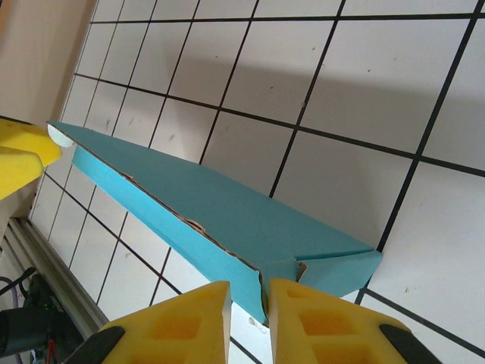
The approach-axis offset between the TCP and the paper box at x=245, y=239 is 1 inch.
